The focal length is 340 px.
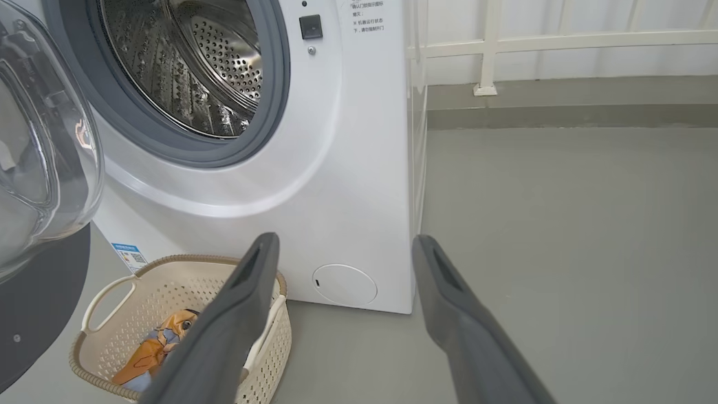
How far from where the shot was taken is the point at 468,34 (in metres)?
1.06

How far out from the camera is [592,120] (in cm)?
101.1

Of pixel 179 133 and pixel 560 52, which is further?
pixel 560 52

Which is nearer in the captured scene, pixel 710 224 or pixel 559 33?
pixel 710 224

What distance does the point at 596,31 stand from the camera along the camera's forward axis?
1.01 m

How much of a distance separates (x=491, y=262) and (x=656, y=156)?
58.1 centimetres

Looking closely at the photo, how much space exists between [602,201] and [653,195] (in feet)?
0.36

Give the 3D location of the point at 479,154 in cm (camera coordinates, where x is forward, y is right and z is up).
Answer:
(97.5, 33.1, 13.3)

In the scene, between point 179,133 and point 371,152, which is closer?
point 371,152

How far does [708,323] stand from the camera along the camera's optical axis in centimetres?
51.1

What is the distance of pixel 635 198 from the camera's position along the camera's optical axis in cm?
75.3

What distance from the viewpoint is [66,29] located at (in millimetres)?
377

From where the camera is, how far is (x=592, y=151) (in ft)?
3.02

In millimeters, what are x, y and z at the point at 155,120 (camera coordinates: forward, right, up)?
(490, -308, 124)

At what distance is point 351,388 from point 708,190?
839 millimetres

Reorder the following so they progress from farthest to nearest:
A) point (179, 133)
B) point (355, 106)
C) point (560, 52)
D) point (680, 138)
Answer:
point (560, 52)
point (680, 138)
point (179, 133)
point (355, 106)

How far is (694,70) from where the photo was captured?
3.536 feet

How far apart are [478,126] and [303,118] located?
0.83m

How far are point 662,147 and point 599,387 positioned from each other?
2.416ft

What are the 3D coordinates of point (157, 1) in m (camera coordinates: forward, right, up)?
(0.569, -0.364, 0.362)

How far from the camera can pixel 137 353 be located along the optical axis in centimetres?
49.9

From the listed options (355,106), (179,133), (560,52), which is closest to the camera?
(355,106)

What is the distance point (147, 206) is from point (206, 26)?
368mm
